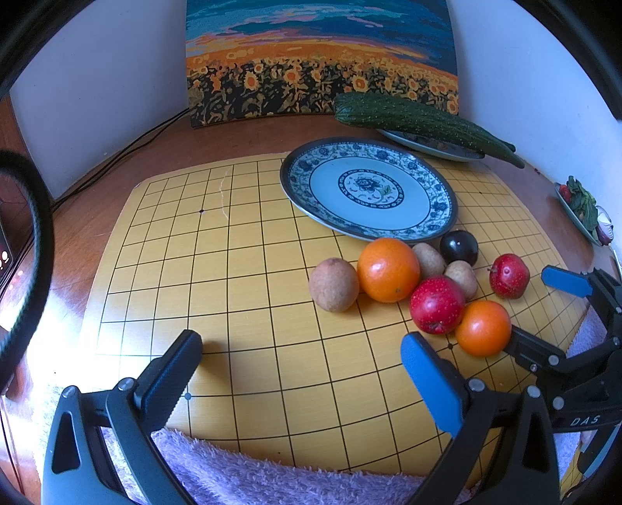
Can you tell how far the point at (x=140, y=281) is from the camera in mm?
135

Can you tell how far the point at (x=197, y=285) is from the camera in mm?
134

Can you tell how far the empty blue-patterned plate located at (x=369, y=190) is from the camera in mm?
183

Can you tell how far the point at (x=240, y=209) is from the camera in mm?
175

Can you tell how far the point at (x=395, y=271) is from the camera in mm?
108

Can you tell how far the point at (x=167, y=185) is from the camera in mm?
202

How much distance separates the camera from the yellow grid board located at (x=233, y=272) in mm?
140

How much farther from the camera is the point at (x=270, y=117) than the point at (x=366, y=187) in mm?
132

